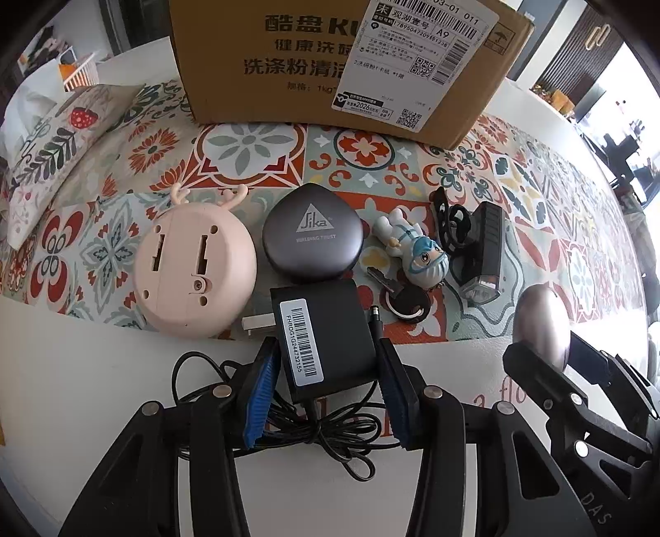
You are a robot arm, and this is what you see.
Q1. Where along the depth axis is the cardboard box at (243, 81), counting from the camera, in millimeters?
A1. 133 mm or so.

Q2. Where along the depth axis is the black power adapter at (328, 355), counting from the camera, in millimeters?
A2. 106 mm or so.

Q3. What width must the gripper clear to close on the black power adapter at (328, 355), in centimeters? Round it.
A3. 4 cm wide.

